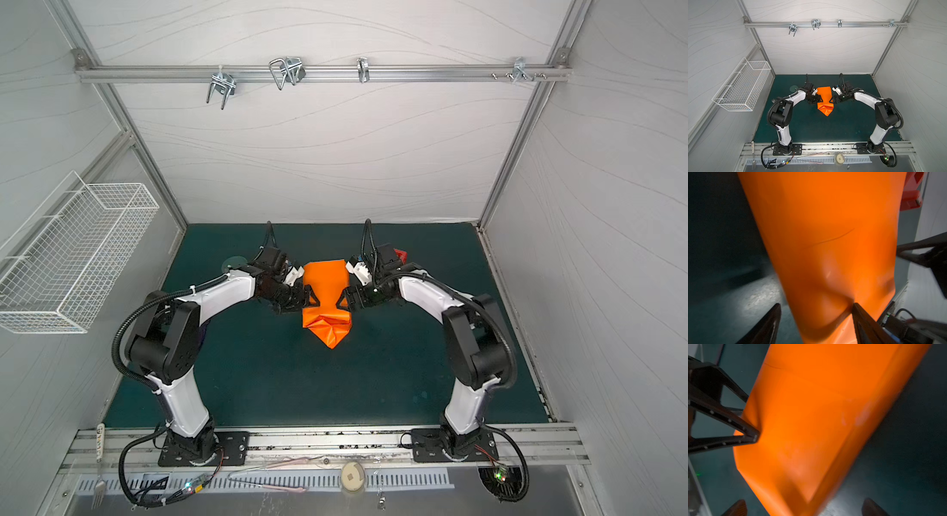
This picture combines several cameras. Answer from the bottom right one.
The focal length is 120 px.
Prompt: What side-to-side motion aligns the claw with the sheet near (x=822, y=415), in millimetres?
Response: Something like 17 millimetres to the right.

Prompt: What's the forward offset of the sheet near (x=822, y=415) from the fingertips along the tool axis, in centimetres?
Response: Something like 3 centimetres.

